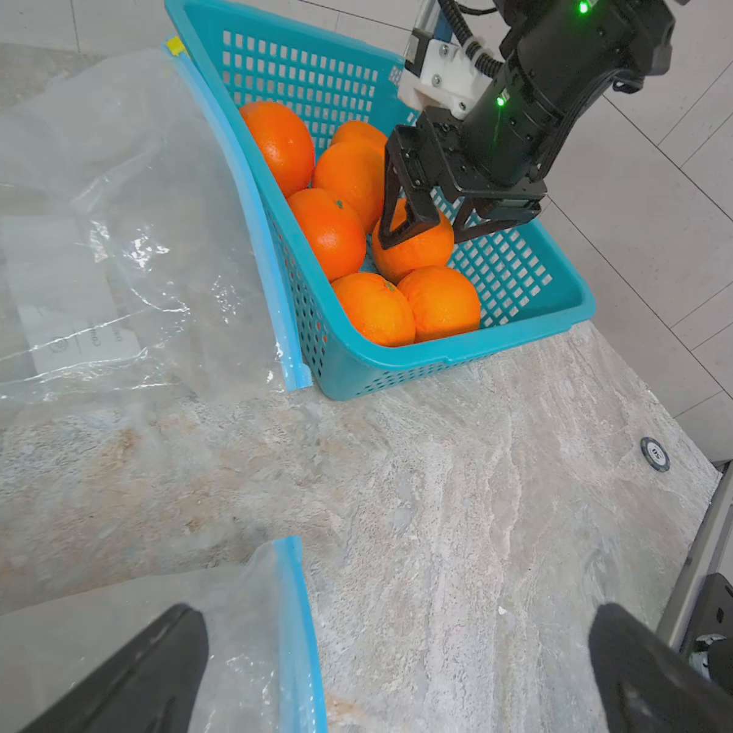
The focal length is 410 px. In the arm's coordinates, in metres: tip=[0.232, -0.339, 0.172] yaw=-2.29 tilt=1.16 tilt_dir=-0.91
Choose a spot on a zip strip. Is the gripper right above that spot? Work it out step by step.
Zip strip: at (301, 634)
Going straight down, the gripper lands at: (275, 665)
Error right in the picture ≈ 0.010 m
Error up in the picture ≈ 0.013 m
Picture right, in the arm's axes = (cos(yaw), sin(yaw)) = (cos(-2.29), sin(-2.29)) = (-0.659, -0.752)
Picture up, in the arm's axes = (-sin(yaw), cos(yaw)) = (0.752, -0.659)
Move = error right × picture right + error up × picture up = 0.010 × (-0.659, -0.752) + 0.013 × (0.752, -0.659) = (0.003, -0.016) m
Target = tip + move = (0.232, -0.339) + (0.003, -0.016) = (0.235, -0.355) m
Distance to move = √(0.003² + (-0.016)²) = 0.016 m
Lined up (within 0.02 m)? 0.016 < 0.02, so yes
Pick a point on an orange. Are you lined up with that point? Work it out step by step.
Orange: at (415, 250)
Going straight down, the gripper lands at: (275, 665)
Error right in the picture ≈ 0.050 m
Error up in the picture ≈ 0.263 m
Picture right, in the arm's axes = (cos(yaw), sin(yaw)) = (cos(-2.29), sin(-2.29)) = (-0.659, -0.752)
Picture up, in the arm's axes = (-sin(yaw), cos(yaw)) = (0.752, -0.659)
Move = error right × picture right + error up × picture up = 0.050 × (-0.659, -0.752) + 0.263 × (0.752, -0.659) = (0.165, -0.211) m
Target = tip + move = (0.232, -0.339) + (0.165, -0.211) = (0.397, -0.550) m
Distance to move = √(0.165² + (-0.211)²) = 0.268 m
Lined up (within 0.02 m)? 0.268 ≥ 0.02, so no
